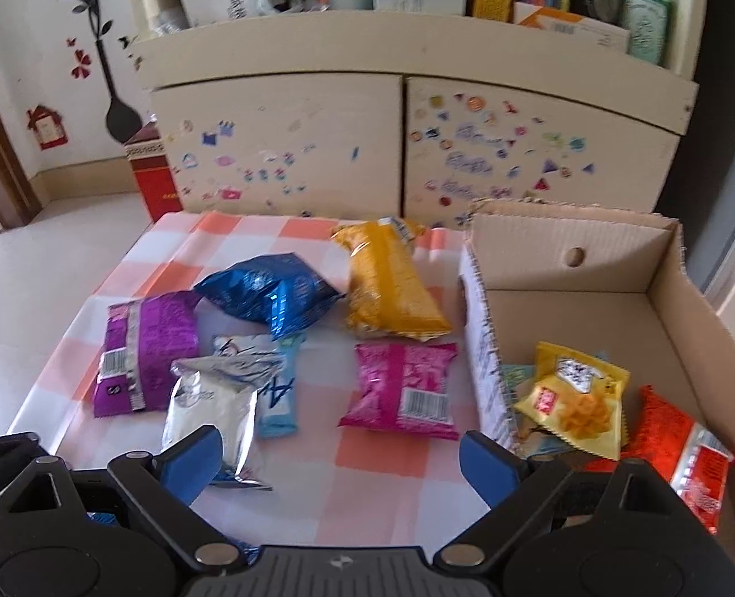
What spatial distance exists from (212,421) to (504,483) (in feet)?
0.57

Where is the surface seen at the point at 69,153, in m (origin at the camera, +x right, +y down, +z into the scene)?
(-0.902, -0.476, 0.984)

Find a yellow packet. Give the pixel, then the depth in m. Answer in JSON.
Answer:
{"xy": [575, 401], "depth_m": 0.211}

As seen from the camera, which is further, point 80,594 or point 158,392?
point 158,392

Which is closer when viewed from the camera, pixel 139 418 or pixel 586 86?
pixel 139 418

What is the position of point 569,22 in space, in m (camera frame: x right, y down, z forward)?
(0.181, -0.248, 0.276)

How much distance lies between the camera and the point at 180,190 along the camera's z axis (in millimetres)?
450

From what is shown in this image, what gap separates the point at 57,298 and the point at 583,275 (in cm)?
99.6

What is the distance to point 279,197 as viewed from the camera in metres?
0.44

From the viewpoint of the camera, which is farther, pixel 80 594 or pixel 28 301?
pixel 28 301

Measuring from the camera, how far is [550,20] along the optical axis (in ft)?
0.92

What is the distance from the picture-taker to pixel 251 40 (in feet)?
1.02

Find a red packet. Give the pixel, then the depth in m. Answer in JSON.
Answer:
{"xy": [678, 441], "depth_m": 0.183}

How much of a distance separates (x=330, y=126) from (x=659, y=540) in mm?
386

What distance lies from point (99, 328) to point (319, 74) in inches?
11.79

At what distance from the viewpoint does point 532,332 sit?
293mm

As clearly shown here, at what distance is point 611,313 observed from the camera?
12.03 inches

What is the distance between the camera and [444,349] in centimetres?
27.5

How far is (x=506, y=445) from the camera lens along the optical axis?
18.1 cm

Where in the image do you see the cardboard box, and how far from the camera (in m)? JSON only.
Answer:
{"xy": [660, 290], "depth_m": 0.299}
